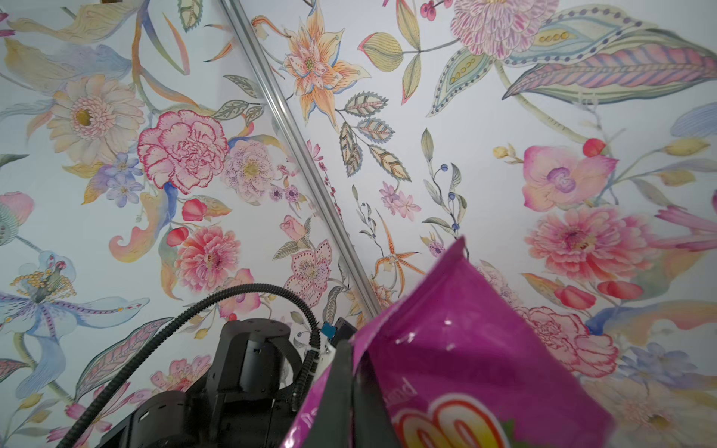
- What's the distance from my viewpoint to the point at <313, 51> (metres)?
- 0.479 m
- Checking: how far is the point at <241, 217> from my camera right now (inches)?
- 22.7 in
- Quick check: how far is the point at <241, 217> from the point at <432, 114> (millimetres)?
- 448 mm
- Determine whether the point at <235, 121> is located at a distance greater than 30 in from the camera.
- no
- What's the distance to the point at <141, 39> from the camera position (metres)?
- 0.477 m
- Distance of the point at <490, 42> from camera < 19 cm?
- no
